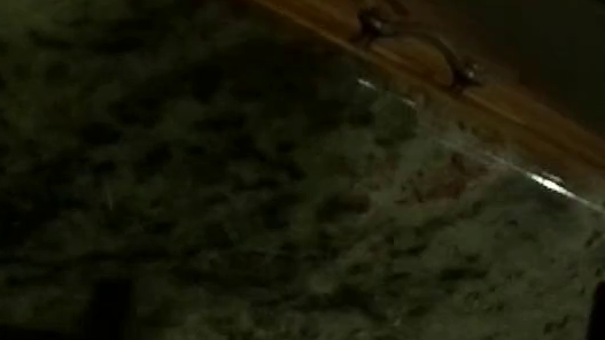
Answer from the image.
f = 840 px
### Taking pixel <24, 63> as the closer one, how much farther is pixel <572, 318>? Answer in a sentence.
Relative to pixel <24, 63>, pixel <572, 318> is further back by 181mm.

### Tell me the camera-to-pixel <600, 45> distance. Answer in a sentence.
The distance between the lens and pixel <600, 45> is 975mm.

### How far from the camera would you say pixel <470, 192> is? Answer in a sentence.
From the viewpoint of this photo, pixel <470, 192> is 423mm away.

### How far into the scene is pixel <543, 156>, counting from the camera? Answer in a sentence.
From the viewpoint of this photo, pixel <543, 156> is 439mm away.

